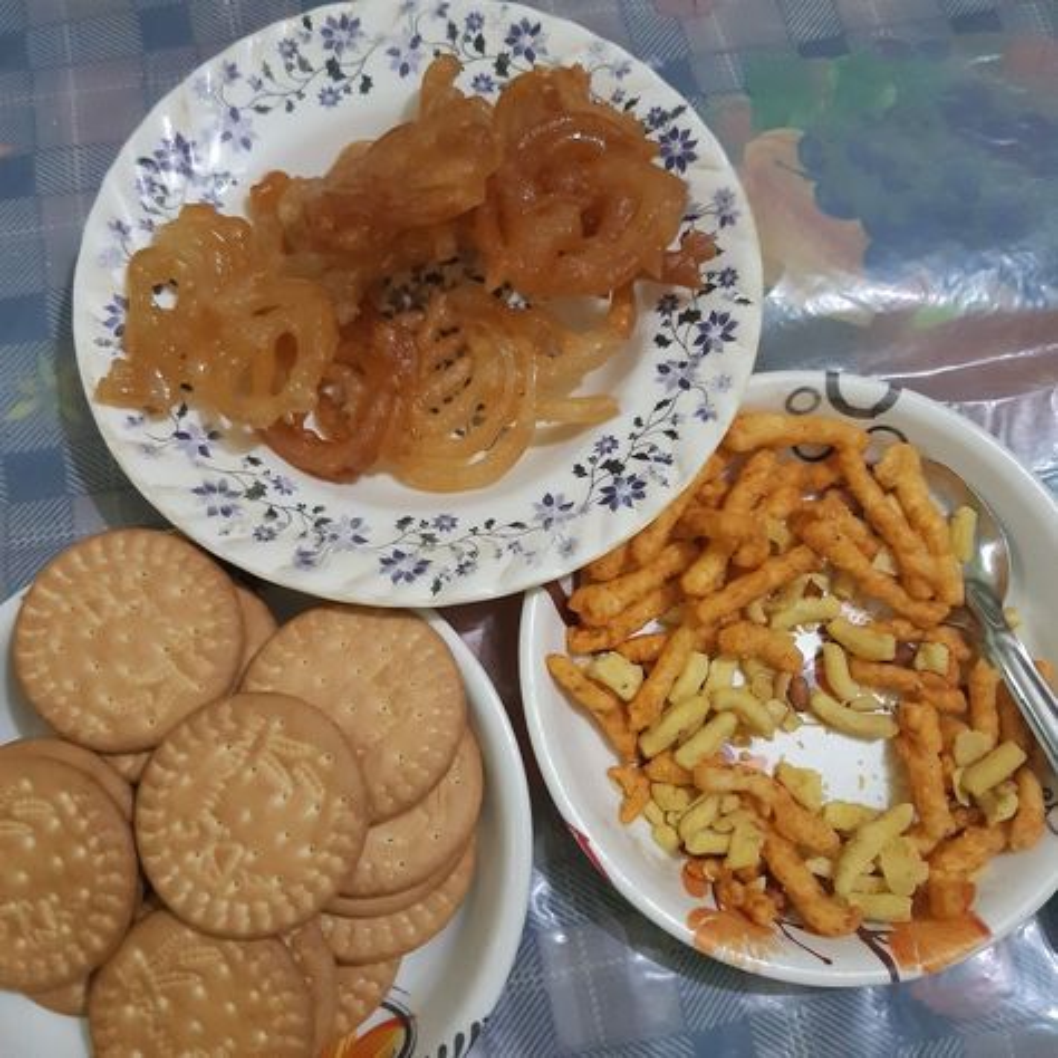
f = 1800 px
> Determine whether the round biscuit @ [251, 815] is wider than 3 cm.
Yes.
> What is the longest measurement of the orange fried snack @ [925, 766]? Answer in a sentence.
The longest side of the orange fried snack @ [925, 766] is approximately 3.9 cm.
> How long would a straight line from the spoon bowl @ [987, 527] to the round biscuit @ [251, 815] be? Answer in a sentence.
Going straight from the spoon bowl @ [987, 527] to the round biscuit @ [251, 815] covers 22.7 cm.
